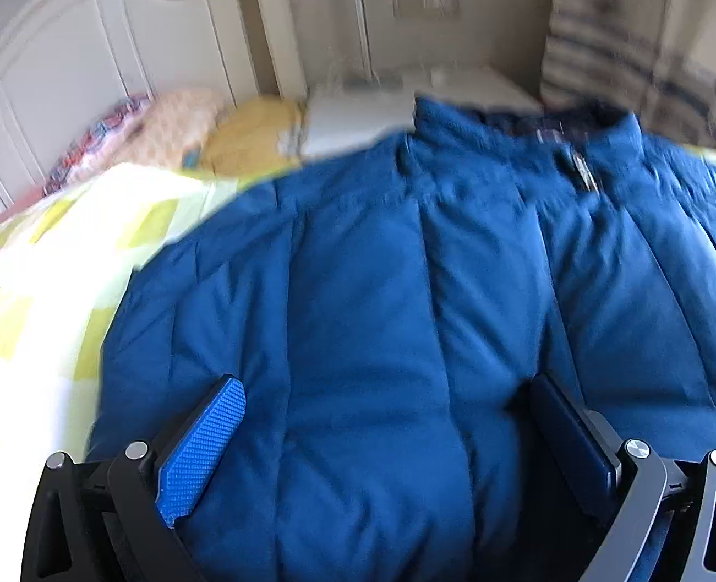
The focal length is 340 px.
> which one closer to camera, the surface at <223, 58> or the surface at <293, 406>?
the surface at <293, 406>
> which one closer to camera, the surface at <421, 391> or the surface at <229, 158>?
the surface at <421, 391>
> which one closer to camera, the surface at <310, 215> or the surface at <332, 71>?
the surface at <310, 215>
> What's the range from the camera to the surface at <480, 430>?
9.8 cm
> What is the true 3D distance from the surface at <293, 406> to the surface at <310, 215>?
9.7 cm
